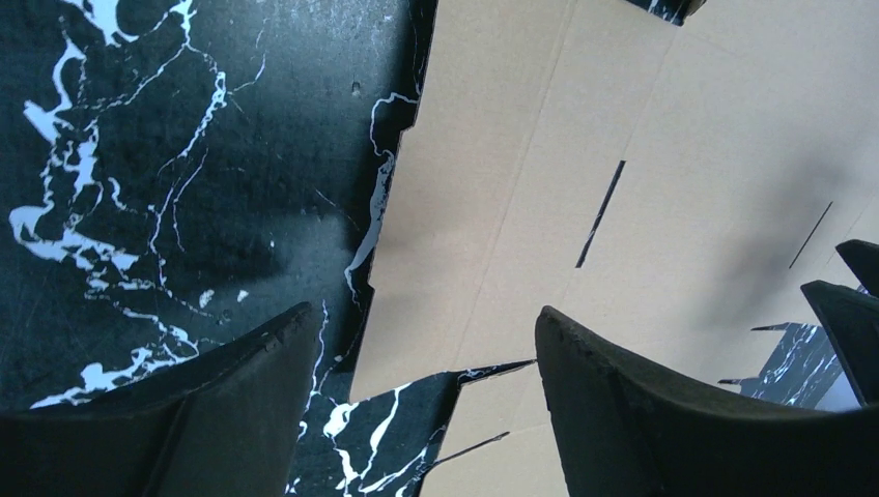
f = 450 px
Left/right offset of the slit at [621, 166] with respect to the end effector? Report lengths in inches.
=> 3.7 to the right
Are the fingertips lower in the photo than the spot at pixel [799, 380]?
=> no
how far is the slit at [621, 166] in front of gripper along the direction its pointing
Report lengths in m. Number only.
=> 0.089
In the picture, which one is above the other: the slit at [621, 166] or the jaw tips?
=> the slit at [621, 166]
